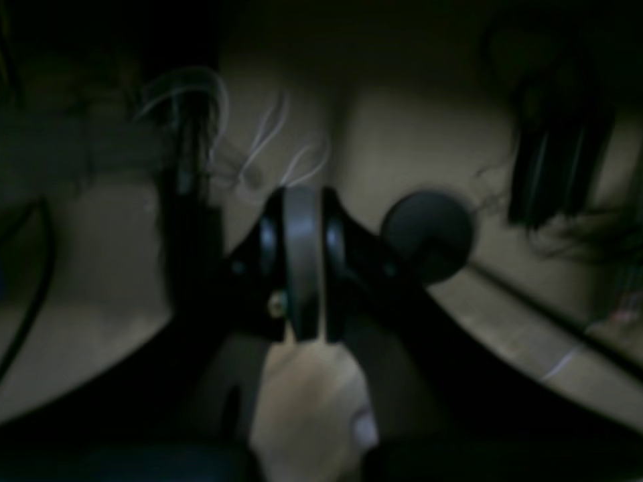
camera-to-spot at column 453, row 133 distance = 36.9 cm
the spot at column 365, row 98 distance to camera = 34.9 cm
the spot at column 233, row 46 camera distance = 32.3 cm
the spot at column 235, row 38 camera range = 32.1 cm
